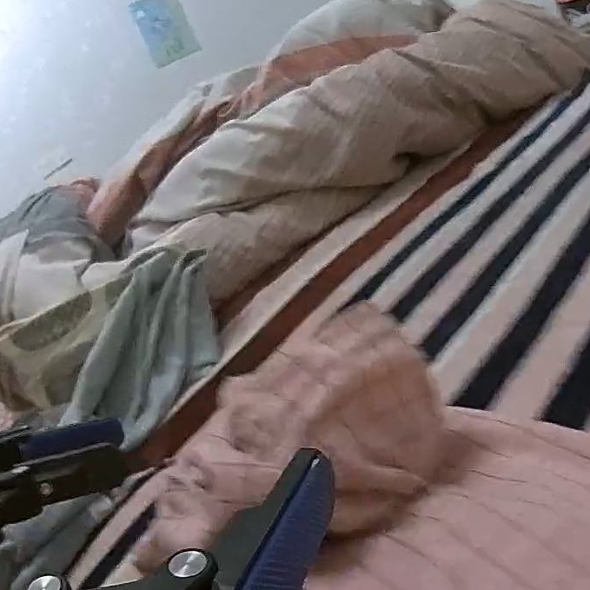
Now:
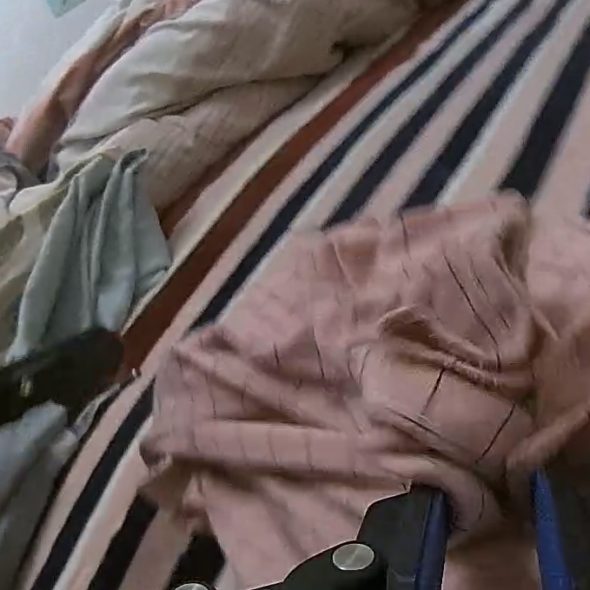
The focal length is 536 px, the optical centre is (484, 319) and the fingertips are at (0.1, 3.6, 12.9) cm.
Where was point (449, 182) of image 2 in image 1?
[453, 339]
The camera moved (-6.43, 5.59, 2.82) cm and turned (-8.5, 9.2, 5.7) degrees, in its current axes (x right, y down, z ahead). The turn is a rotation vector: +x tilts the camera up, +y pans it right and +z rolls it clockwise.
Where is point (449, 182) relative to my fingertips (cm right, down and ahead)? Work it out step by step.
In image 1: (453, 339)
Lens distortion: small
Corrected for the turn = (453, 339) rotated by (8.5, -9.2, -5.7) degrees = (363, 266)
Parallax in x = 363 - 449 = -86 px
Pixels from centre = 363 - 484 = -121 px
Depth = (focal length · move right - pixels from centre · move ahead) / parallax = (536 · (-6.43) - (-121) · 2.82) / (-86) = (-3446.48 - (-341.22)) / (-86) = -3105.26 / (-86) = 36.1 cm
Right of the camera ≈ -2.4 cm
Down from the camera ≈ -9.5 cm
Offset = (right, down, depth) - fingertips = (-2.4, -9.5, 36.1) - (0.1, 3.6, 12.9) = (-2.5, -13.1, 23.2) cm
Is that point where the fingertips would close? no
